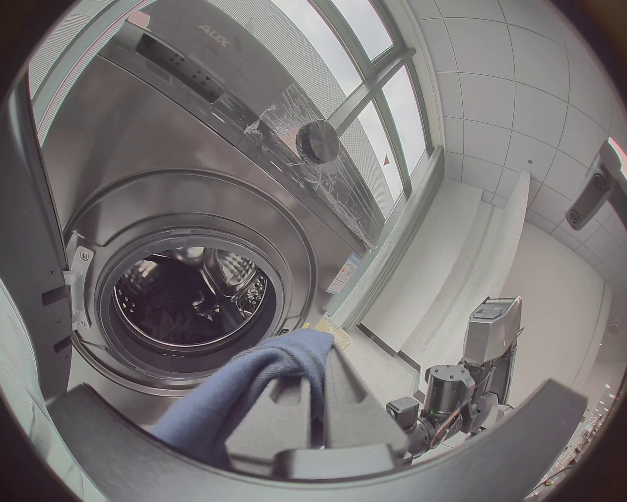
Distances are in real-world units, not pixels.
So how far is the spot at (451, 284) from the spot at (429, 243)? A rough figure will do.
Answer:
0.66 m
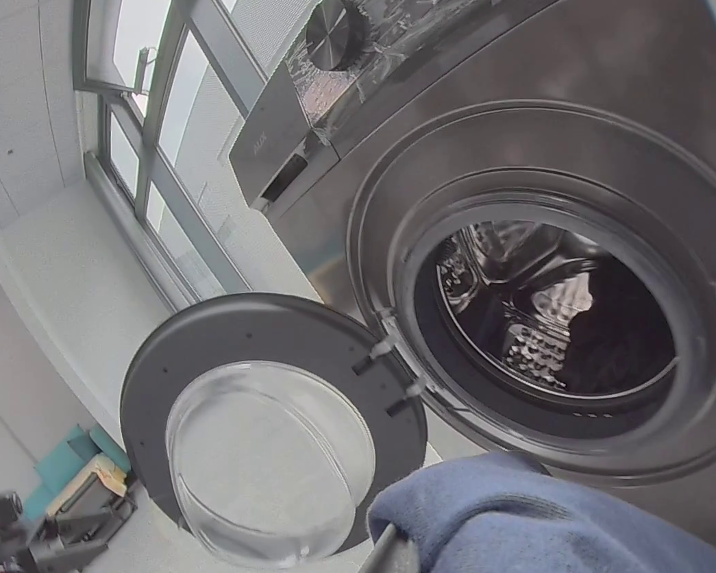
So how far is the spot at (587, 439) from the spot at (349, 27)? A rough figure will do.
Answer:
0.46 m
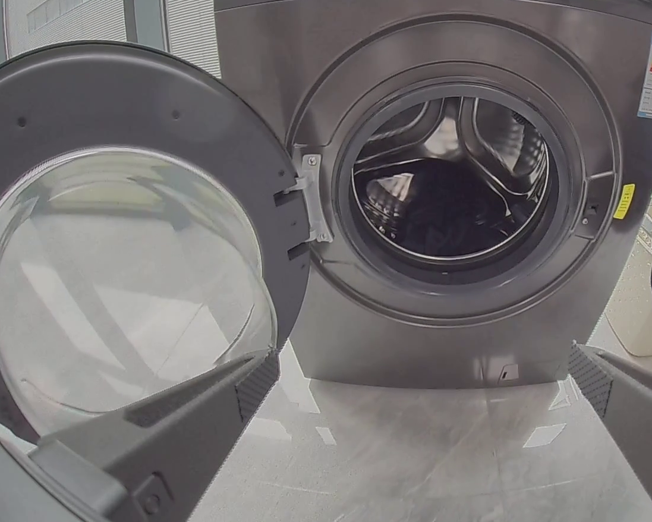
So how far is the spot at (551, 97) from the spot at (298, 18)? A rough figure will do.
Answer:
0.30 m
